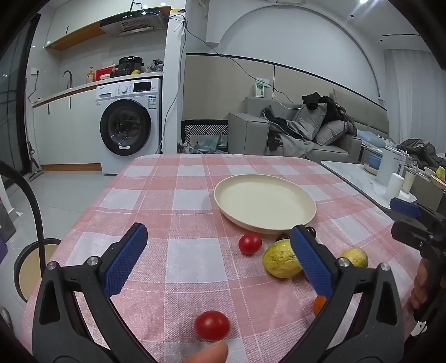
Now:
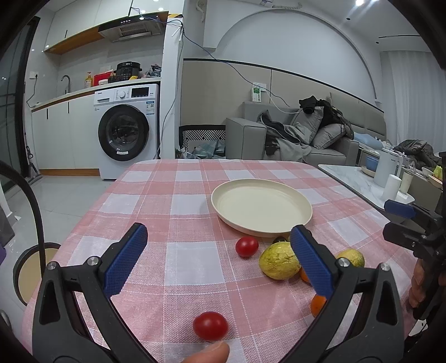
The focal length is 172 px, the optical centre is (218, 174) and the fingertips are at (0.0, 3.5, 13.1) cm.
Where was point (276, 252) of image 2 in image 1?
[281, 250]
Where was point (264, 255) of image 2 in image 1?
[267, 252]
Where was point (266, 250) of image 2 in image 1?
[270, 248]
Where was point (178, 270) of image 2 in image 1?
[180, 267]
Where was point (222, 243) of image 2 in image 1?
[224, 239]
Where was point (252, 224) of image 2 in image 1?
[255, 221]
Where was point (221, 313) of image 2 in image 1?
[223, 312]
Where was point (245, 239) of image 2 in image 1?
[249, 236]
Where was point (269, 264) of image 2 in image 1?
[272, 262]
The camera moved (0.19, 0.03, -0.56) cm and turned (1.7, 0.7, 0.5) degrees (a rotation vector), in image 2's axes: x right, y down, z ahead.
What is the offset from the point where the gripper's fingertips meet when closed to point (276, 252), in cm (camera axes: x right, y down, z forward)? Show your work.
In image 1: (281, 250)
Lens distortion: too large to triangulate
Estimated depth: about 17.1 cm
Right of the camera: about 6.6 cm
Down from the camera: about 8.7 cm
From the fingertips = (right, down, depth) - fingertips = (6.6, 8.7, 17.1) - (0.0, 3.5, 13.1) = (6.6, 5.2, 4.0) cm
If I closed now, would that point be between the fingertips? no
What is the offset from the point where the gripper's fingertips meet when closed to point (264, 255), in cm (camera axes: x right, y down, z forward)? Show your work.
In image 1: (267, 252)
Lens distortion: too large to triangulate
Estimated depth: about 18.1 cm
Right of the camera: about 5.4 cm
Down from the camera: about 9.4 cm
From the fingertips = (right, down, depth) - fingertips = (5.4, 9.4, 18.1) - (0.0, 3.5, 13.1) = (5.4, 5.9, 5.0) cm
If I closed now, would that point be between the fingertips? no
